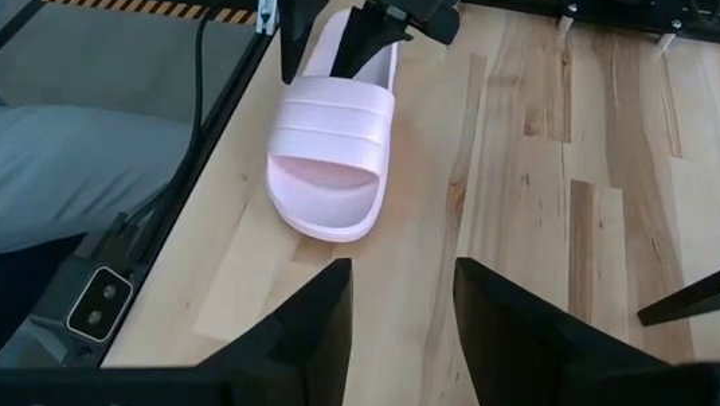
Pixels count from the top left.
Guess how far the point at (347, 133) is from the lens. I need it in millimeters.

337 millimeters

What's the spatial distance between the point at (653, 362) and the point at (339, 203) in millimeters?

290 millimeters

Range to the point at (439, 24) in millimeters?

332 millimeters

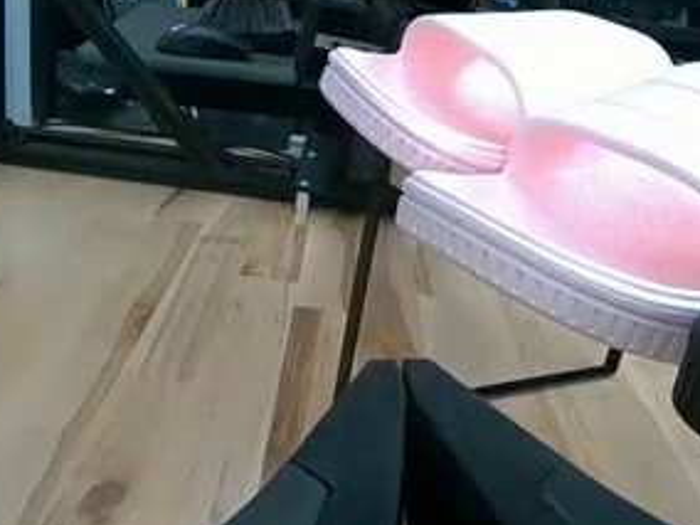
Guess how far the point at (200, 351) is from the lens. I need it in millimeters.

477 millimeters

What's the spatial distance between the point at (124, 60) and the point at (385, 13) in millimeters?

297 millimeters

Range to the point at (124, 60) in millimeters?

718 millimeters

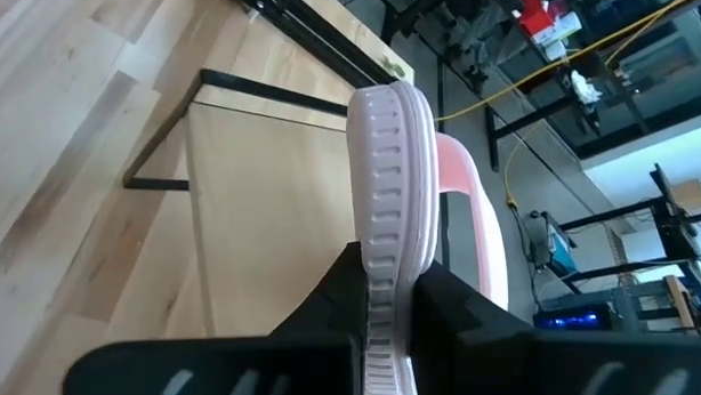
Guess how far the point at (630, 285) is from the lens. I need it in millimeters.

2651 millimeters

What's the spatial distance between the point at (333, 274) and the point at (50, 169) in millimeters?

333 millimeters

Range to the point at (263, 102) in millimeters?

290 millimeters

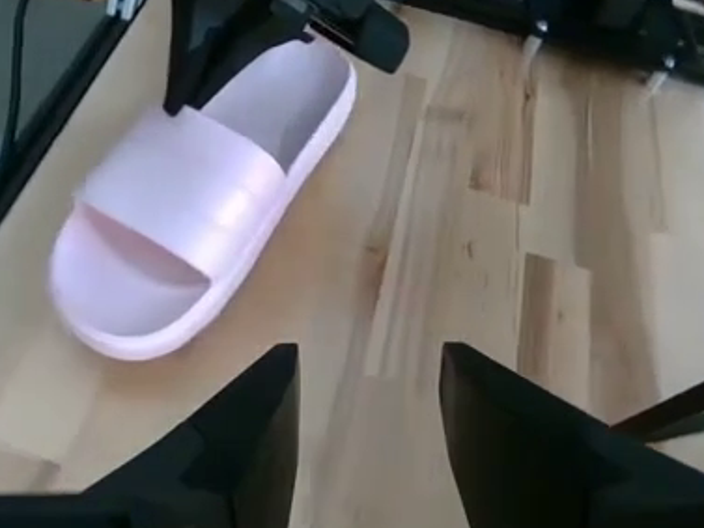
Guess how far the point at (604, 258) is from the lens. I need it in millimeters.

413 millimeters

What's the spatial distance between the point at (148, 443) and the point at (572, 515) in millimeters?

275 millimeters

Range to the point at (660, 58) in millimeters?

498 millimeters

